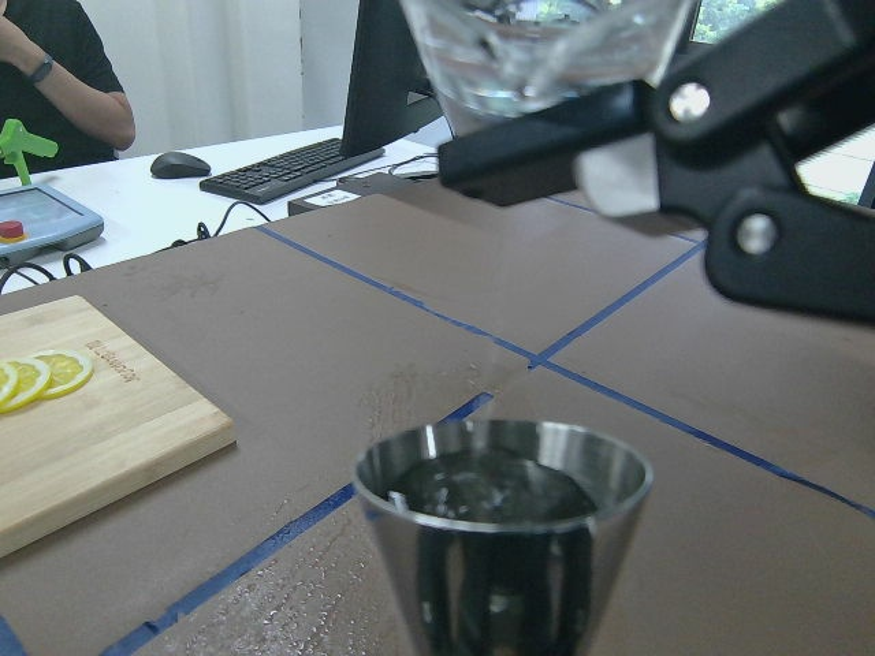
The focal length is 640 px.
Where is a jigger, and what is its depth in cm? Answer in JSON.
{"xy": [499, 535], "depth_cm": 8.8}
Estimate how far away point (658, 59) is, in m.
0.11
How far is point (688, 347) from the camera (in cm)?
57.9
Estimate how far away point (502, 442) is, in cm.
14.2
